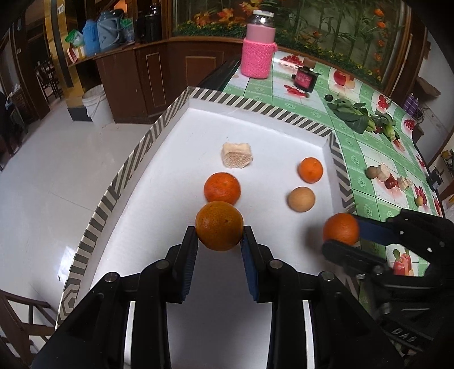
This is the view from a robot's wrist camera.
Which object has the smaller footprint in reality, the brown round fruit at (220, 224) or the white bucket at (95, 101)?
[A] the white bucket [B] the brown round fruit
[B] the brown round fruit
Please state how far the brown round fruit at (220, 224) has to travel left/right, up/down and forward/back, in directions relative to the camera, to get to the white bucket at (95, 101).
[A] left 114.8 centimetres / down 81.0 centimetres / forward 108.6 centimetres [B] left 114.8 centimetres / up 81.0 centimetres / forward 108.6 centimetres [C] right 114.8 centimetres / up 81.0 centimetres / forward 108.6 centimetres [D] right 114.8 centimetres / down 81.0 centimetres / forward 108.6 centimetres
[B] left 114.8 centimetres / up 81.0 centimetres / forward 108.6 centimetres
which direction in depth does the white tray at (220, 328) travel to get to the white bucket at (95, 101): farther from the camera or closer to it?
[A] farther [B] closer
[A] farther
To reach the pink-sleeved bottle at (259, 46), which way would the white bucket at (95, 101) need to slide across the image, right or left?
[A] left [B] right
[B] right
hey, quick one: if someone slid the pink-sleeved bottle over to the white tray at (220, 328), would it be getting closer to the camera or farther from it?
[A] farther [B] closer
[B] closer
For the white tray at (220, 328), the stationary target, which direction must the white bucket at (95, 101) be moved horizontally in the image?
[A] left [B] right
[B] right
